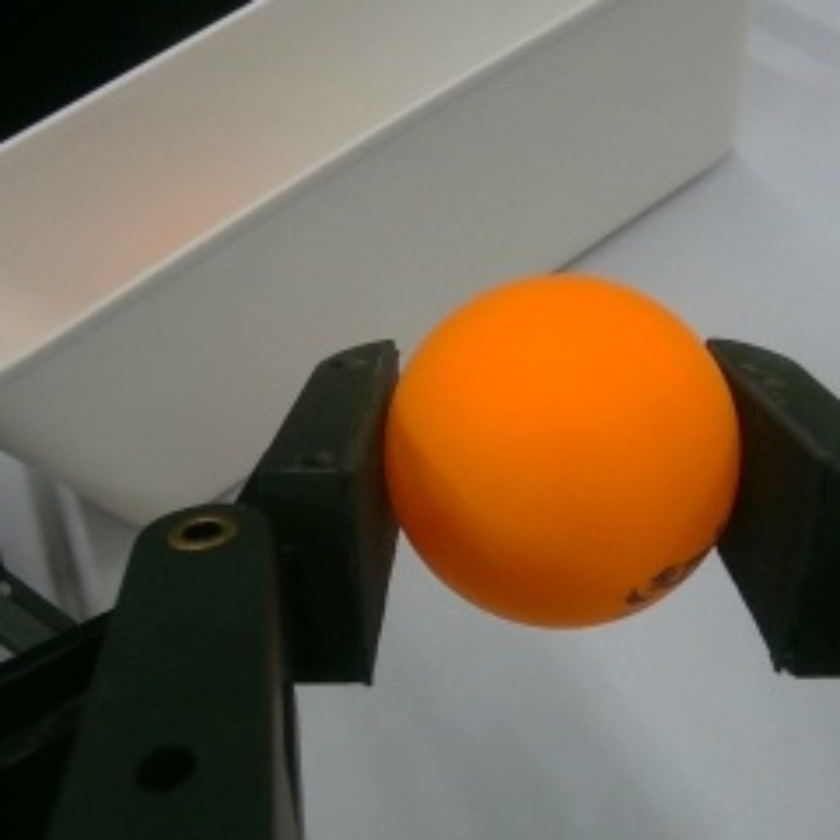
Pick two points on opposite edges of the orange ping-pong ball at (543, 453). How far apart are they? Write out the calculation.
Actual size ≈ 4.1 cm
Opposite edges: (386, 453), (740, 453)
Size in the image = 740 - 386 = 354 px
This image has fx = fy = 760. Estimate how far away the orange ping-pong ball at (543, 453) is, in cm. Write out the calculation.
Distance = focal length · actual size / size in the image = 760 · 4.1 / 354 = 8.8 cm
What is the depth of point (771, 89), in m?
0.318
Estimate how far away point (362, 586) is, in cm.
7.9
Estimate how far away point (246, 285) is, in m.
0.206
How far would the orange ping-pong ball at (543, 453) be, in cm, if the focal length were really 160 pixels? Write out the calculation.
Distance = focal length · actual size / size in the image = 160 · 4.1 / 354 = 1.9 cm
